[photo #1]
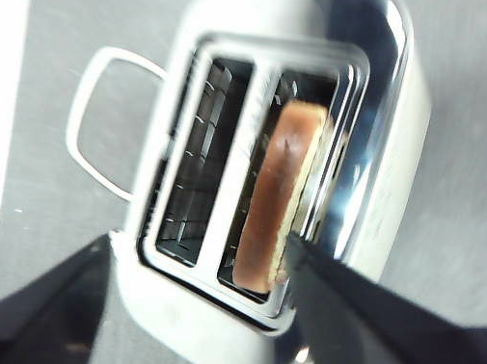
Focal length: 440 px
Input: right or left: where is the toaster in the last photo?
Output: right
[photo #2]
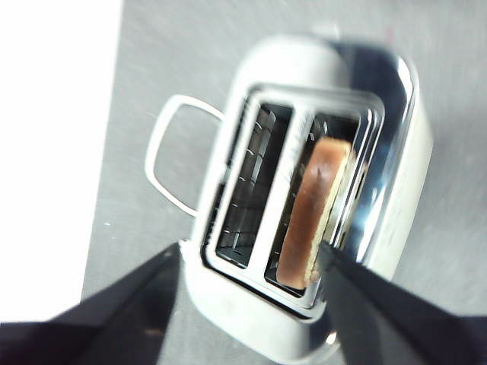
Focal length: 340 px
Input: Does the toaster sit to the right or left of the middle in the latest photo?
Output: right
